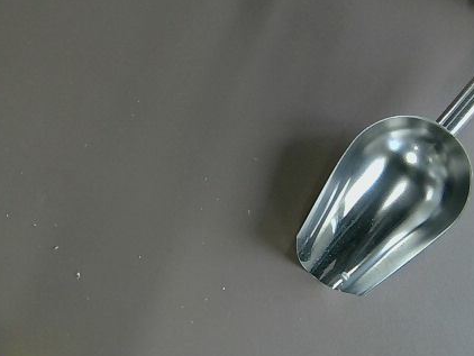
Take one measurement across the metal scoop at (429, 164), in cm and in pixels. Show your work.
True size ~ 8.5 cm
Edge pixels: (384, 119), (465, 200)
Size in the image = sqrt((465 - 384)**2 + (200 - 119)**2) = 115 px
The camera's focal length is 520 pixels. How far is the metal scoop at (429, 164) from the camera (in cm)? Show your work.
Depth = focal length * true size / size in the image = 520 * 8.5 / 115 = 38.4 cm
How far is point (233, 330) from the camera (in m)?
0.407
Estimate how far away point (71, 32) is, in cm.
42.2
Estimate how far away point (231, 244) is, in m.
0.414
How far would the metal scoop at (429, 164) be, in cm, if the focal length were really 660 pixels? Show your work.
Depth = focal length * true size / size in the image = 660 * 8.5 / 115 = 48.8 cm
